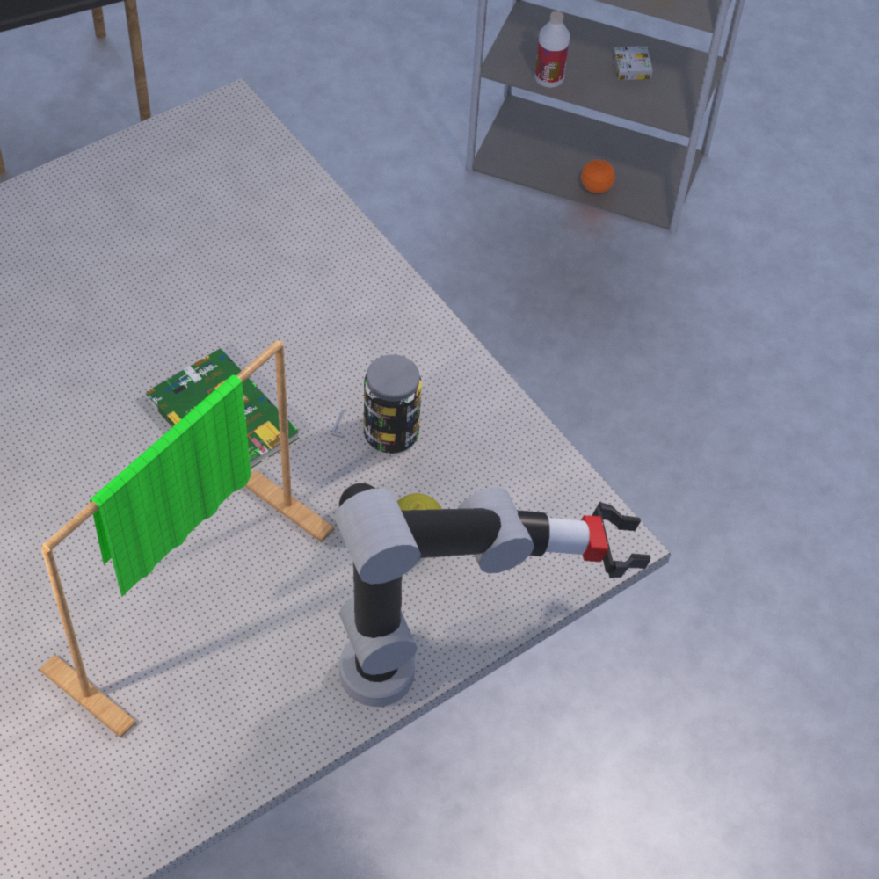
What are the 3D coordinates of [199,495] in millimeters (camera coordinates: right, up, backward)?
(-322, -75, -2287)

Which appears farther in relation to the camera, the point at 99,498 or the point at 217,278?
the point at 217,278

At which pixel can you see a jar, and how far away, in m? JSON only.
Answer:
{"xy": [392, 403], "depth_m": 2.532}

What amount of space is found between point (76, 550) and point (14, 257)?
0.594 m

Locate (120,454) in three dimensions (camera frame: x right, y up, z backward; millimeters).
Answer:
(-490, -24, -2618)

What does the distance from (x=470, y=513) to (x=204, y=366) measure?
2.099 ft

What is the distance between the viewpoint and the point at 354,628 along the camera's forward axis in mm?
2291

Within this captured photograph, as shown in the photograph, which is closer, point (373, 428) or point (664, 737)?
point (373, 428)

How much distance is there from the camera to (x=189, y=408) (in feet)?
8.701

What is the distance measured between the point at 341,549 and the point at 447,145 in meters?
2.000

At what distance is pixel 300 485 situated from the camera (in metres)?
2.599

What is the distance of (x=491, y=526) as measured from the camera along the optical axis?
228.4cm

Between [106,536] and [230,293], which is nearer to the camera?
[106,536]

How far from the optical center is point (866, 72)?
453.3cm

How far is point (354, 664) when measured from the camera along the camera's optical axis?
2.386 metres

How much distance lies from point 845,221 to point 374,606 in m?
2.411

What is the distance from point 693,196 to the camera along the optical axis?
13.919ft

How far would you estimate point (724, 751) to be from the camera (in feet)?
11.054
